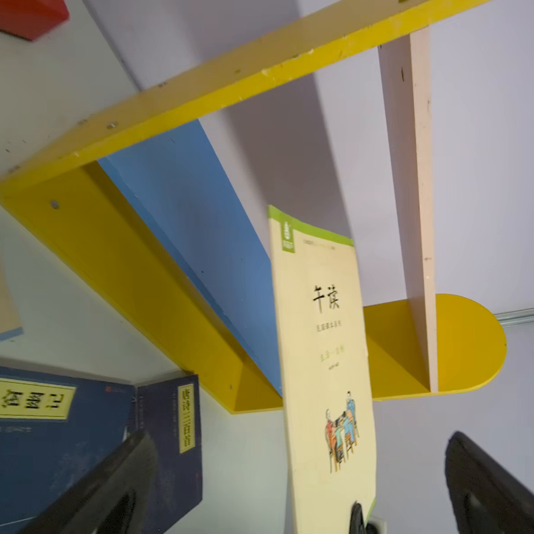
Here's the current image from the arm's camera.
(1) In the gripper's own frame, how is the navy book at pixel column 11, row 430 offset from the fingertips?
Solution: left 264 millimeters; down 155 millimeters; forward 120 millimeters
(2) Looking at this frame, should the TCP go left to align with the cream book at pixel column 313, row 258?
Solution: no
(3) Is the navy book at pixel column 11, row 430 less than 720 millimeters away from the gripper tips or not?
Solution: yes
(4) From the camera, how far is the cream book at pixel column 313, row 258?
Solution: 249 millimeters
